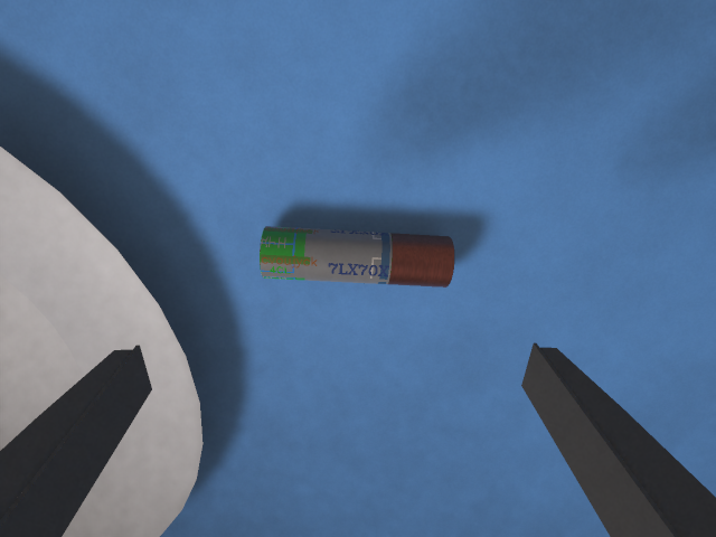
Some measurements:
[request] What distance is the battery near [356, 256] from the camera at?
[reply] about 4.9in
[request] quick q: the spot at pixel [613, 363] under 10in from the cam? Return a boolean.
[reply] true
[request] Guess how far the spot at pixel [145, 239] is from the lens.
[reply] about 5.5in
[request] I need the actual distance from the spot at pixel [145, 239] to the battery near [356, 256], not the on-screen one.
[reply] about 3.1in
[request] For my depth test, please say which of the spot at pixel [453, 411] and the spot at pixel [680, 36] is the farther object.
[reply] the spot at pixel [453, 411]
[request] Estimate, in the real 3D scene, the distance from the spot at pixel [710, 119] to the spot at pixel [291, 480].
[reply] about 9.0in
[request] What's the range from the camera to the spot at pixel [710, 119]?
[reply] about 5.0in
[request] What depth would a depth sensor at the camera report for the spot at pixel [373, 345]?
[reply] about 6.4in
